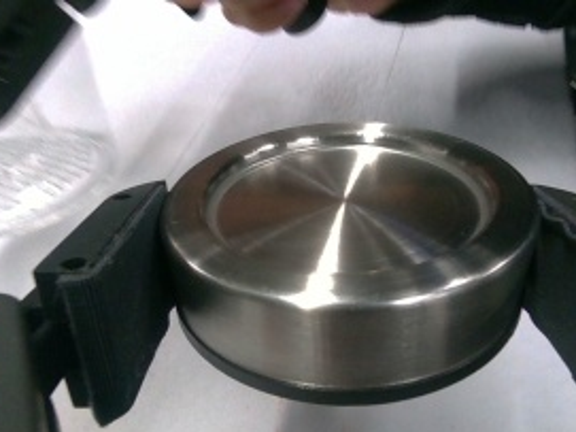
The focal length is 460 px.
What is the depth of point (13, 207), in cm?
22.3
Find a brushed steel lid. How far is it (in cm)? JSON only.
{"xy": [349, 228], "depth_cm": 9.5}
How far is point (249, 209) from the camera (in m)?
0.10
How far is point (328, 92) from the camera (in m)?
0.28
